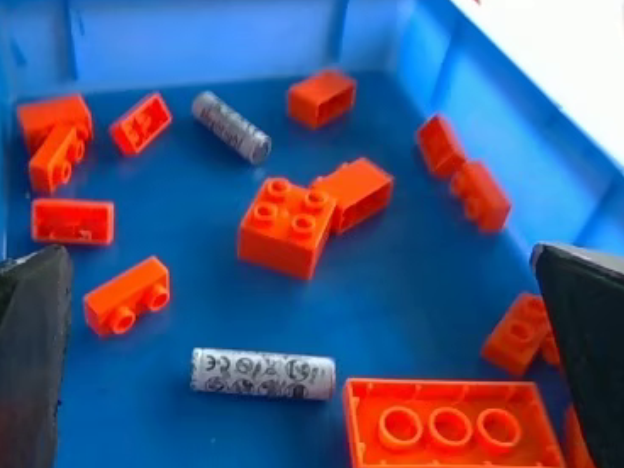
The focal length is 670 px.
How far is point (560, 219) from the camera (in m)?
0.25
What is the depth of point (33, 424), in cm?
7.9
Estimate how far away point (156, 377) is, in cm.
22.6
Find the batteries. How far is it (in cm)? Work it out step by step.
Location: (263, 373)
Edge pixels: (192, 369), (334, 380)
Apparent span = √((334 - 192)² + (380 - 369)²) = 142 px
Physical span ≈ 4.6 cm
Depth = focal length × physical span / apparent span = 670 × 4.6 / 142 = 21.7 cm
